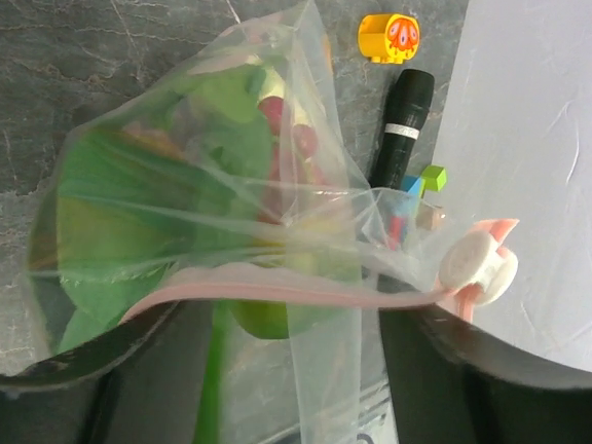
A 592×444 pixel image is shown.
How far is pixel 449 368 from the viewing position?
0.077m

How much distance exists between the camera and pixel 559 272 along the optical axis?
0.544 meters

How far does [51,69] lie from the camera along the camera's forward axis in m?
0.242

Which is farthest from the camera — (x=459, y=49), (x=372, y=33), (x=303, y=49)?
(x=459, y=49)

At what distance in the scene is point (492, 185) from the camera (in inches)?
23.50

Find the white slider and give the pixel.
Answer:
(478, 265)

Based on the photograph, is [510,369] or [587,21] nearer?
[510,369]

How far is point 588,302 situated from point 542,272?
0.197ft

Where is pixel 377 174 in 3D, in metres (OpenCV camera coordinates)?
(0.090, -0.053, 0.491)

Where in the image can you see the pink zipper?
(290, 288)

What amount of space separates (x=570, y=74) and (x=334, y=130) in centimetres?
33.3

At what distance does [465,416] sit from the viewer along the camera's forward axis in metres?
0.070

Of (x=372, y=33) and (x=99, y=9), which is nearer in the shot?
(x=99, y=9)

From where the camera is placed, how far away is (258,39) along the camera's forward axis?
13.27 inches

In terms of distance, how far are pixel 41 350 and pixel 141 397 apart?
238 millimetres

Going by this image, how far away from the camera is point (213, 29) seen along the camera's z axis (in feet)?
1.014

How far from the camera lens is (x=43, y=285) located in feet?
0.868

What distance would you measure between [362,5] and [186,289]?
15.09 inches

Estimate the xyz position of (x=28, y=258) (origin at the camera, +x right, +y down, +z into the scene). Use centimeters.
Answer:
(-15.4, 2.1, 25.6)
